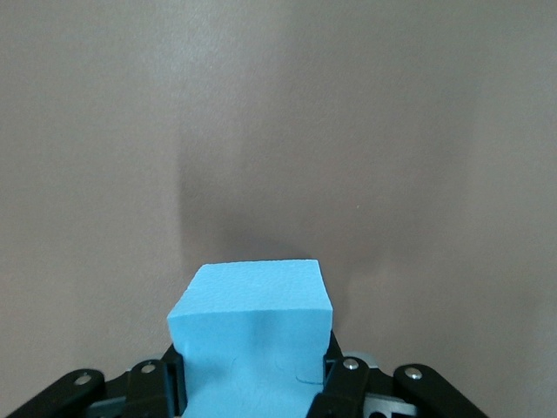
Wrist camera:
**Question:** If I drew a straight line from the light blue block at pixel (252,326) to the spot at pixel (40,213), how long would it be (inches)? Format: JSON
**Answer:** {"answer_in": 5.2}

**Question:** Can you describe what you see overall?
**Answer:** I see a plain grey-brown surface filling most of the view, with soft shadows across it. At the bottom, a light blue block sits between the black fingers of my gripper.

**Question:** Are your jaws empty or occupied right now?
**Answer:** Occupied

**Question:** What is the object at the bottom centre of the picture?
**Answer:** It is a light blue block that looks like foam.

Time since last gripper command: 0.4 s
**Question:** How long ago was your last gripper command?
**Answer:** 0.4 s ago

